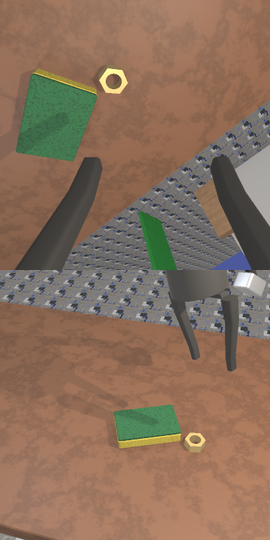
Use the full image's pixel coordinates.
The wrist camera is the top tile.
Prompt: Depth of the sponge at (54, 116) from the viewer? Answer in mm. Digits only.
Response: 255

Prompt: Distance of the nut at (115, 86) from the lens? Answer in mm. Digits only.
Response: 266

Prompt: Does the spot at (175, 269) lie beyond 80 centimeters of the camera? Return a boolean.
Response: True

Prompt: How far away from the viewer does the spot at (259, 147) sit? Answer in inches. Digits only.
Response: 74.2

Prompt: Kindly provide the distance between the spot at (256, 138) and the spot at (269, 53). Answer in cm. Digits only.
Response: 181.5

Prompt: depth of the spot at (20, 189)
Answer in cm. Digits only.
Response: 34.6

